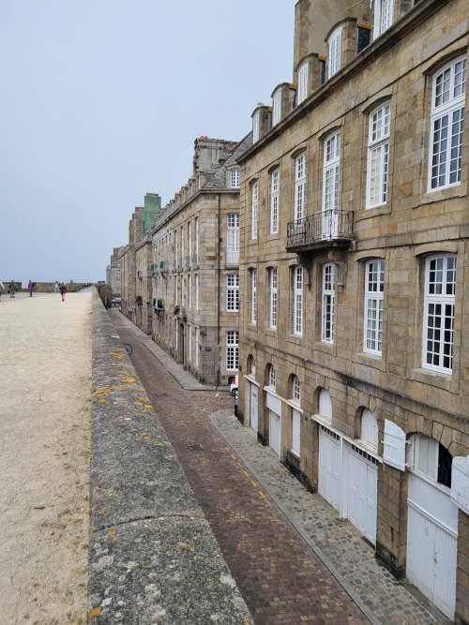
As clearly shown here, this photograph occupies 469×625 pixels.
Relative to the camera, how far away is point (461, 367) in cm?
800

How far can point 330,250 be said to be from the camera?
39.2ft

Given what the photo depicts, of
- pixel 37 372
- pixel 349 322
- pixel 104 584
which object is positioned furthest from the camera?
pixel 37 372

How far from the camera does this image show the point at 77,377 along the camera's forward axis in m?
14.5

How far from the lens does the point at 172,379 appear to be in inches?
1190

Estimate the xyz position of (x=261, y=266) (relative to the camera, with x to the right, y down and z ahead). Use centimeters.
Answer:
(105, -180, 1805)

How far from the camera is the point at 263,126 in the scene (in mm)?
18250

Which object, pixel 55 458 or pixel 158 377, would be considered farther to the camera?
pixel 158 377

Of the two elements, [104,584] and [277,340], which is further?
[277,340]

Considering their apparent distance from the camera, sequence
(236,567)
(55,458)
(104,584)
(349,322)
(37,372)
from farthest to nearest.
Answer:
(37,372) → (349,322) → (236,567) → (55,458) → (104,584)

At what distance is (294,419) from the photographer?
15547 mm

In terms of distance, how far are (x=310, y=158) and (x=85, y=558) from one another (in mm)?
12111

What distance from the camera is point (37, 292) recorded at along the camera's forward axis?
79.2 meters

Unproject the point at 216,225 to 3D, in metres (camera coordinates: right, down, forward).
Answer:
(-1.09, -5.19, 27.45)

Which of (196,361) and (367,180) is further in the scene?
(196,361)

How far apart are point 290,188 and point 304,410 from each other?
7.31m

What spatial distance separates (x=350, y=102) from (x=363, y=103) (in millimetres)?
667

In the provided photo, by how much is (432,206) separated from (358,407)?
507 centimetres

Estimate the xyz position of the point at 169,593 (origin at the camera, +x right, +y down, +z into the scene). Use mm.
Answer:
(-582, 2513, 4117)

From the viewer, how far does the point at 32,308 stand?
41.6 meters

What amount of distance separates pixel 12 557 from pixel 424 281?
26.9ft

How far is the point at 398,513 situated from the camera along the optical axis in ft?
31.9

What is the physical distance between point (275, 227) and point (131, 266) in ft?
195
